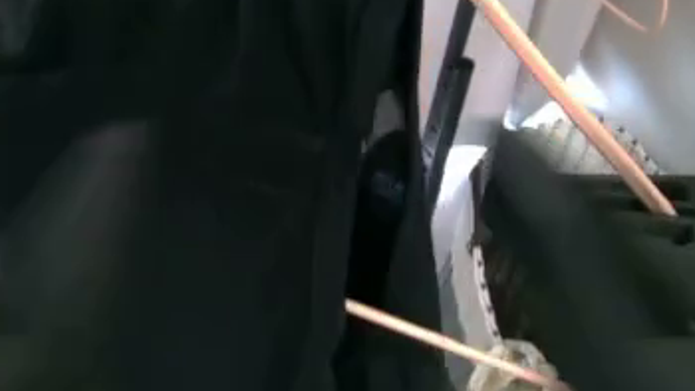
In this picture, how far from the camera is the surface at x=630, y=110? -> 174 cm
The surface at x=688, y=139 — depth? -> 164 cm
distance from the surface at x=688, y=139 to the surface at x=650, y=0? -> 34 cm
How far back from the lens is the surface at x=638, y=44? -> 166 cm
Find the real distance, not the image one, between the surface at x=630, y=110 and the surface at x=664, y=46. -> 19 cm
